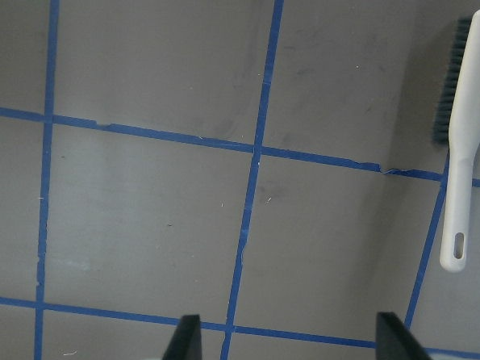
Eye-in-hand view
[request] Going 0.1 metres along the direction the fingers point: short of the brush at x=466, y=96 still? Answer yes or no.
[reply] yes
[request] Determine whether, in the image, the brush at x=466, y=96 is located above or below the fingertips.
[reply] above
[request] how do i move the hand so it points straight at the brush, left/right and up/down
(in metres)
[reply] right: 0.202 metres / up: 0.136 metres
